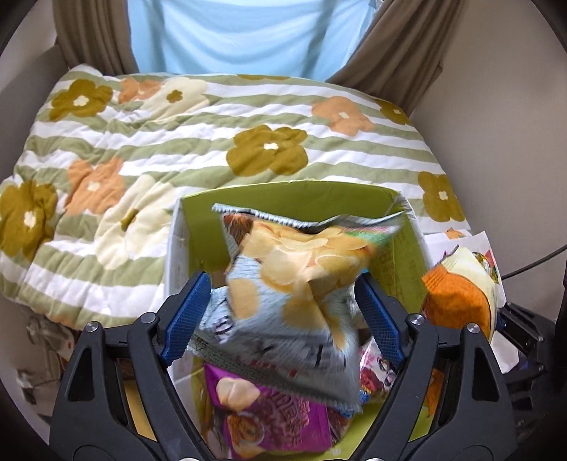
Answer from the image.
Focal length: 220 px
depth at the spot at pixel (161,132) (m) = 0.622
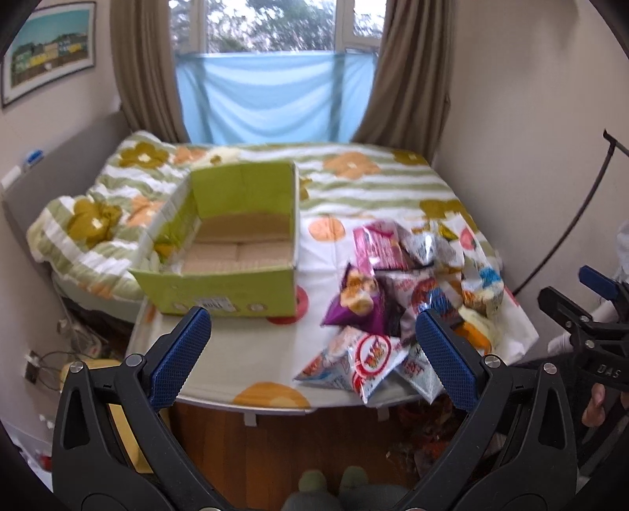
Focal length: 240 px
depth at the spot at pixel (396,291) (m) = 0.315
